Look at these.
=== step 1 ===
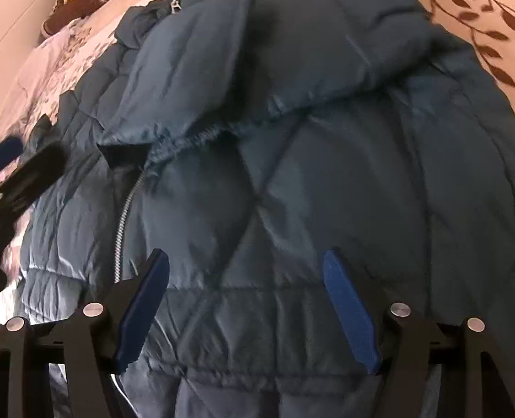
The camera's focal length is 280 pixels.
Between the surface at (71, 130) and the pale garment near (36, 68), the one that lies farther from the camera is the pale garment near (36, 68).
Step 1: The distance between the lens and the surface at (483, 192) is ten centimetres.
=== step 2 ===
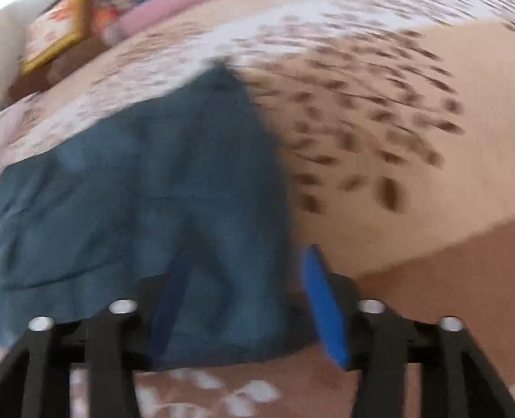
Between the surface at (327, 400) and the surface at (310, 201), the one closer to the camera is the surface at (327, 400).
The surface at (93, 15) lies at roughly eighty-four centimetres from the camera.
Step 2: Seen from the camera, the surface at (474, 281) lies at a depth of seventeen centimetres.
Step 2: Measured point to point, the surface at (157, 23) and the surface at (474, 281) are one hundred one centimetres apart.
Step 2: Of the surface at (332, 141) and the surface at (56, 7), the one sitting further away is the surface at (56, 7).
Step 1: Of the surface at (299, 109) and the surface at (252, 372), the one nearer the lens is the surface at (252, 372).
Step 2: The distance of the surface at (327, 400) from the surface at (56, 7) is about one hundred sixty-one centimetres.
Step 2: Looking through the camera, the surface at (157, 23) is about seventy-four centimetres away.
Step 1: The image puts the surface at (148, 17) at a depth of thirty centimetres.
